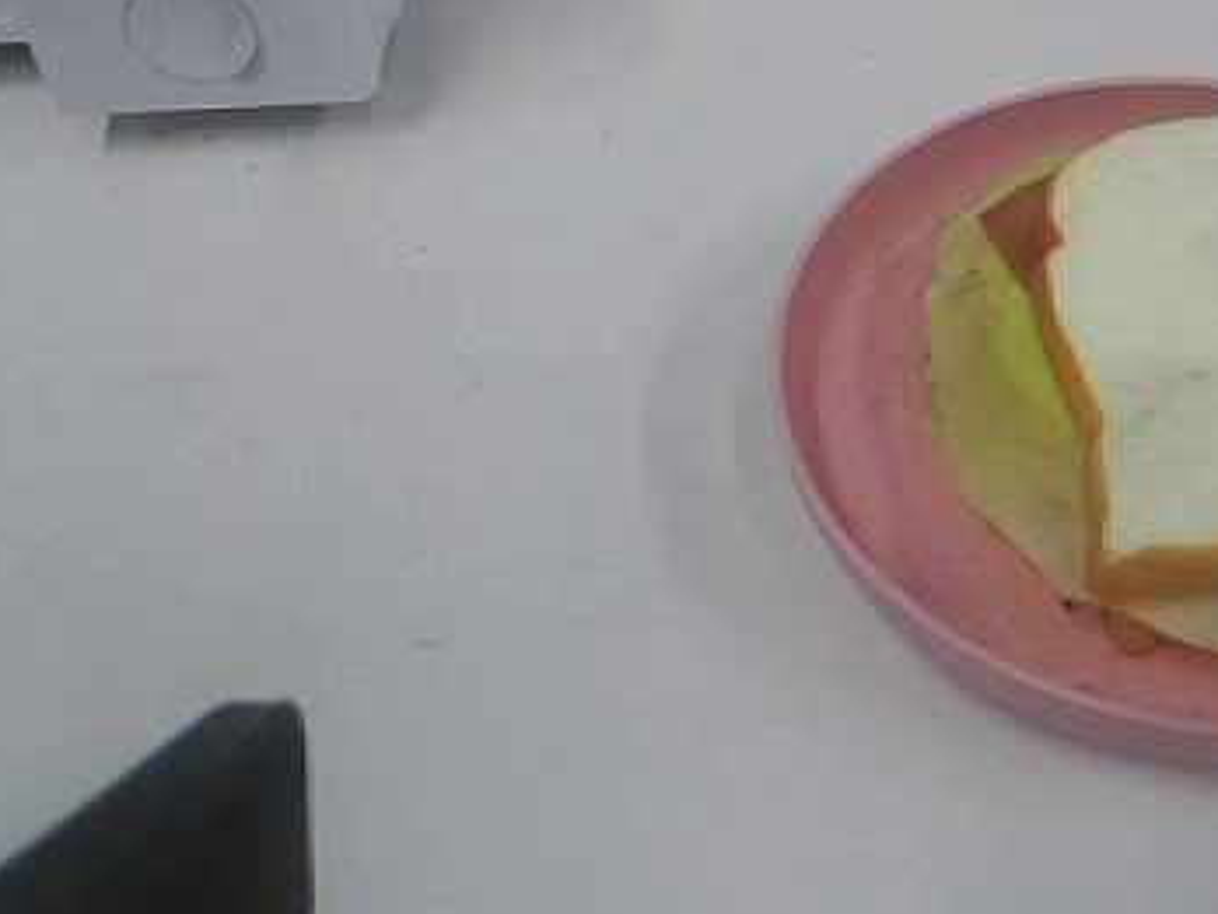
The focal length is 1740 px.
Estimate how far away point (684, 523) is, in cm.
44.0
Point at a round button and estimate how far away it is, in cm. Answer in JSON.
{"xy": [194, 26], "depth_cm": 49.2}
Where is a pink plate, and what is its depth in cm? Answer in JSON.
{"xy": [883, 499], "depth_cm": 43.6}
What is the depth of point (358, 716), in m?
0.407
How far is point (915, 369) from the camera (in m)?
0.459
